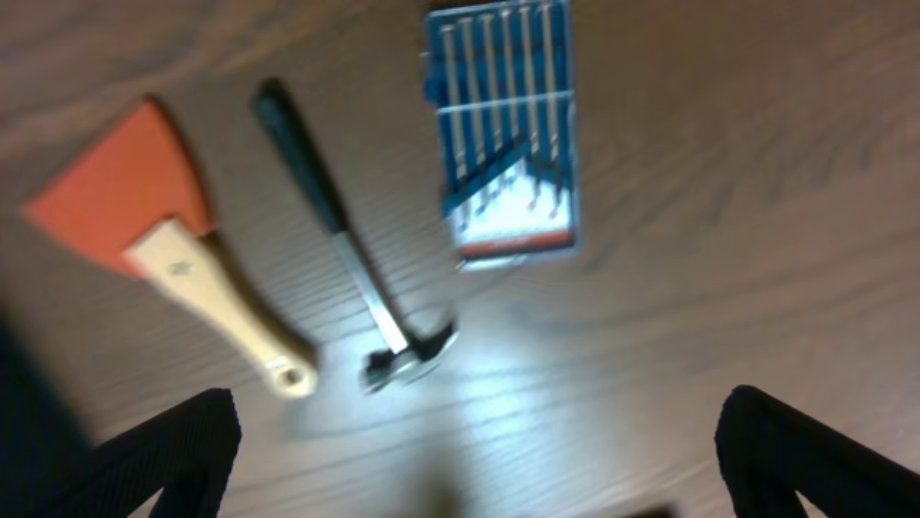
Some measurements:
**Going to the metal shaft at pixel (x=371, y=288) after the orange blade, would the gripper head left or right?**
Right

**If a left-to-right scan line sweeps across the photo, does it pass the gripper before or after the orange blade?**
After

